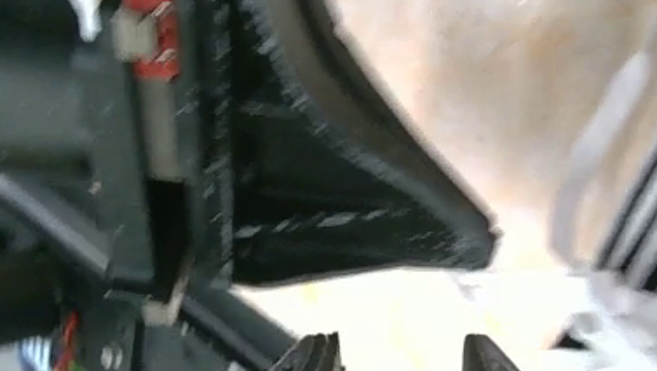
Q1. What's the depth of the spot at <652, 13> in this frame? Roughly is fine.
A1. 24 centimetres

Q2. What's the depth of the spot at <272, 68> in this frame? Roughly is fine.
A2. 17 centimetres

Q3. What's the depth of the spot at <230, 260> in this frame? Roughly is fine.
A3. 21 centimetres

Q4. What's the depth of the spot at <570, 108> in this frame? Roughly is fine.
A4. 27 centimetres

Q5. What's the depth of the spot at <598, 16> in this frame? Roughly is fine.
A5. 26 centimetres

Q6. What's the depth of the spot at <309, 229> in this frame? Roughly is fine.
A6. 21 centimetres

